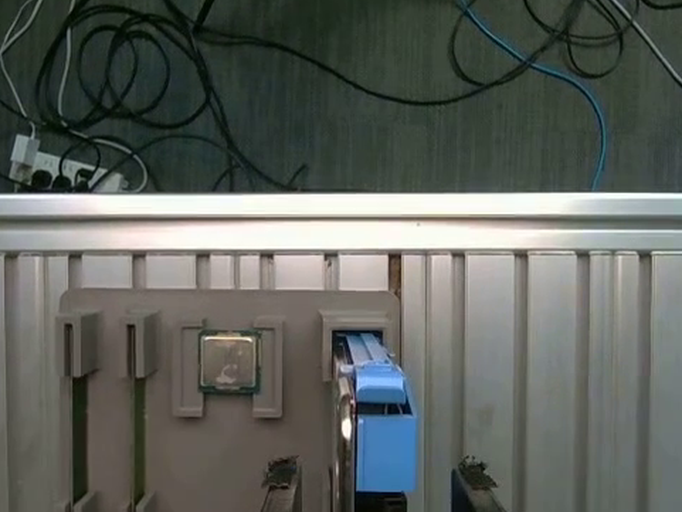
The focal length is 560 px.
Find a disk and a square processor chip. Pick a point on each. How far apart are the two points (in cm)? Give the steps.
Disk: at (383, 429), depth: about 19.1 cm
Square processor chip: at (227, 362), depth: about 32.9 cm
Gap across the image: about 7.9 cm
Depth gap = 32.9 - 19.1 = 13.8 cm
Total distance = sqrt(gap across the image^2 + depth gap^2) = sqrt(7.9^2 + 13.8^2) = 15.9 cm
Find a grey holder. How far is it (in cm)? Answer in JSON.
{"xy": [172, 491], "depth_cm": 34.4}
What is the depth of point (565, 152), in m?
1.19
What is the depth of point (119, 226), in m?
0.35
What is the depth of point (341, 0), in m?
1.17
